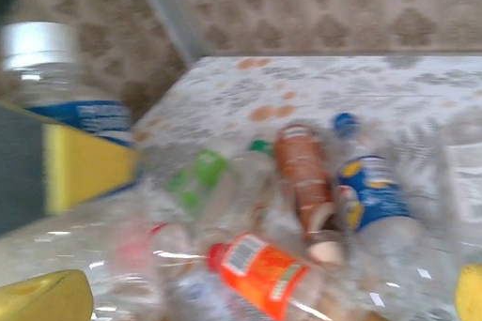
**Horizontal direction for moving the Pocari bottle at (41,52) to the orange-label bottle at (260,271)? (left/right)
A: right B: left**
A: right

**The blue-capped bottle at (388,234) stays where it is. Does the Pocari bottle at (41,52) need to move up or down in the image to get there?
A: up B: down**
B: down

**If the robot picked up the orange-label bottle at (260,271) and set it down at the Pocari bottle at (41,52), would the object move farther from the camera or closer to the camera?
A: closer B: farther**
A: closer

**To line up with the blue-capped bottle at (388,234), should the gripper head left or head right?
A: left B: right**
B: right

